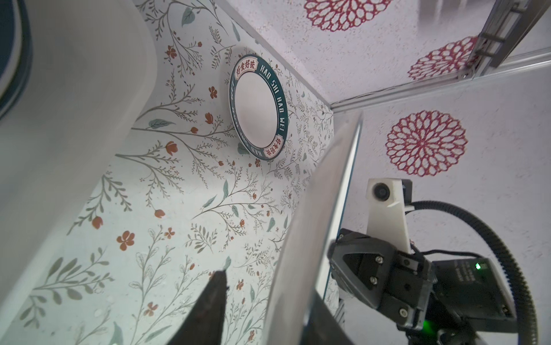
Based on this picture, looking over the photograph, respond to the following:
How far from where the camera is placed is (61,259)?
0.159 metres

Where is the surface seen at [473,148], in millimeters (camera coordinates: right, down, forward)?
(652, -64, 581)

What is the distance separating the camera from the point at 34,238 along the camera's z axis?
107 millimetres

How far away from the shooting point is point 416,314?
188mm

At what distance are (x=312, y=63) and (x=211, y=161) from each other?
1.465ft

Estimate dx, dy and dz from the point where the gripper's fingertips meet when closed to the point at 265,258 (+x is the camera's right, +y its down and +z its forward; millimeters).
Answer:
(12, 109, 282)

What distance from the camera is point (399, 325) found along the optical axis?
0.607ft

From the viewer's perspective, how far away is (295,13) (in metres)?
0.392

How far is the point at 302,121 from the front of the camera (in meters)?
0.542

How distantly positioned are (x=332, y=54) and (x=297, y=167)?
0.988ft

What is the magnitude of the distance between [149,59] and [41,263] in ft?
0.464

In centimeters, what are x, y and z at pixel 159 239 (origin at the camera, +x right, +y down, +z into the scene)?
(-11.4, 7.4, 22.2)

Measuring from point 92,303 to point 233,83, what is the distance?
298 mm

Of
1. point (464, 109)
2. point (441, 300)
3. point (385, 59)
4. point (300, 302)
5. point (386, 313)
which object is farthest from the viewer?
point (464, 109)

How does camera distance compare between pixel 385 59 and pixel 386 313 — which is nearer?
pixel 386 313

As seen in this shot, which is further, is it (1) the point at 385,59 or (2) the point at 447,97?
(2) the point at 447,97

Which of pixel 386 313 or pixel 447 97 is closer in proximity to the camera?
pixel 386 313

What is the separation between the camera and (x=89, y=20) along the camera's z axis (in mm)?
149

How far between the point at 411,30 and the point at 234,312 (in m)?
0.653

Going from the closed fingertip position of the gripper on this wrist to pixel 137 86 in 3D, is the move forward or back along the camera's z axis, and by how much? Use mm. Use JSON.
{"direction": "forward", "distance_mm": 53}

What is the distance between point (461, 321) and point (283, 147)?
336mm

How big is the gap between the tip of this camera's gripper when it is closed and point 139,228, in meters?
0.169

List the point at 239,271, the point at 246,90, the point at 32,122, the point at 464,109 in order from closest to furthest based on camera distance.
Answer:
the point at 32,122 → the point at 239,271 → the point at 246,90 → the point at 464,109

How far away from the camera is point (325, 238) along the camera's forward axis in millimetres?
73

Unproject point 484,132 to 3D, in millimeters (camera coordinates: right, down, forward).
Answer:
(670, -107, 569)

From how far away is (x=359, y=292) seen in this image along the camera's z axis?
0.196 meters

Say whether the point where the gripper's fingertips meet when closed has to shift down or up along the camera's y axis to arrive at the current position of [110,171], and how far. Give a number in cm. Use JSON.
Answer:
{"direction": "up", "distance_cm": 5.1}
